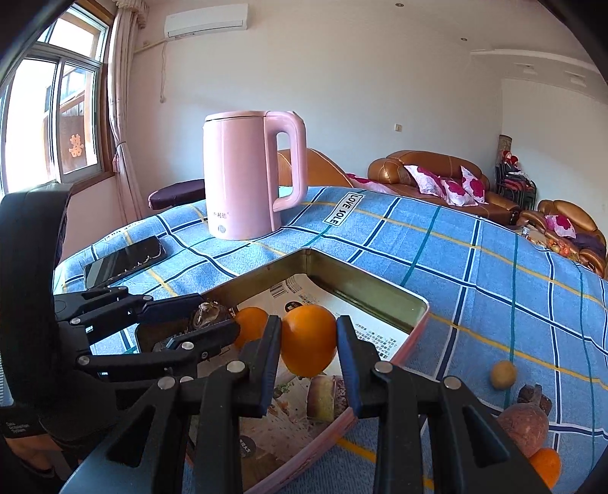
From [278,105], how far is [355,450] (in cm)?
239.0

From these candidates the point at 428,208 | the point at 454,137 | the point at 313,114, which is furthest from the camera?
the point at 454,137

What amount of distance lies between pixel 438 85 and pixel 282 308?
11.227ft

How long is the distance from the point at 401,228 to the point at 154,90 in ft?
8.062

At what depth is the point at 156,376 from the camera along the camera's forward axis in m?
0.087

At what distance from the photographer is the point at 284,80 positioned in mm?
1731

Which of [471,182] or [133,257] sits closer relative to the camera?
[133,257]

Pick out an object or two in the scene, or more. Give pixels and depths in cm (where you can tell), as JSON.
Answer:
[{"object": "air conditioner", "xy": [205, 21]}, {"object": "window", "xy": [57, 113]}, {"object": "walls", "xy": [361, 76], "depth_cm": 185.0}, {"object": "glossy orange", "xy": [309, 340], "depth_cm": 10.5}, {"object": "pale curtain", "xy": [121, 95]}, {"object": "sofa", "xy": [436, 178], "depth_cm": 199.5}]

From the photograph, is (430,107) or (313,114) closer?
(313,114)

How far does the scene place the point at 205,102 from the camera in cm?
163.4

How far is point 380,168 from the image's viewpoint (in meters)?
2.190

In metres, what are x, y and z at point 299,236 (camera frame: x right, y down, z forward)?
(-0.012, -0.041, 0.380)

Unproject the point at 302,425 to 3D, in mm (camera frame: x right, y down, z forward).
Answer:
(-3, 111, 131)

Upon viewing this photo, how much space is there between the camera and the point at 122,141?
4.163 ft

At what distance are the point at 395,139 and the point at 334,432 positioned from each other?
112.47 inches

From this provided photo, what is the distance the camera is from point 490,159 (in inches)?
106.31

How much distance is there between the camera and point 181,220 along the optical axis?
0.410 meters

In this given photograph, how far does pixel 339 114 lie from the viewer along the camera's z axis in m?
2.032
